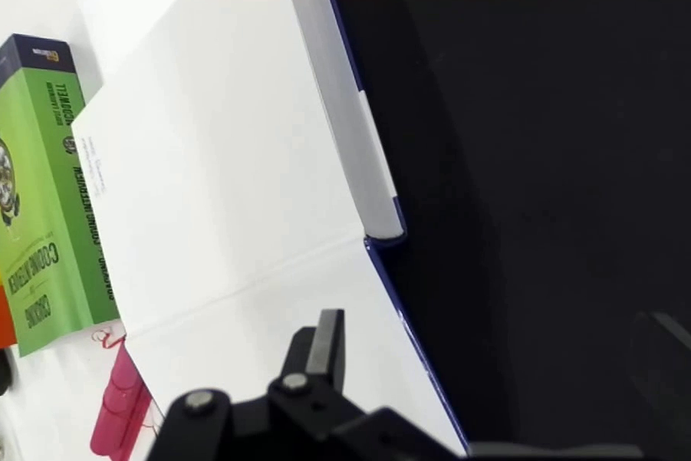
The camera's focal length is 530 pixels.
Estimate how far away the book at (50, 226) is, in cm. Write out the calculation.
Real size ≈ 25.2 cm
Edges: (3, 45), (77, 330)
Size in pixels = √((77 - 3)² + (330 - 45)²) = 294 px
Depth = focal length · real size / size in pixels = 530 · 25.2 / 294 = 45.4 cm
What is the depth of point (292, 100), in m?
0.266
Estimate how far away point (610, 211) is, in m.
0.217
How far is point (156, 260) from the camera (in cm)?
36.3
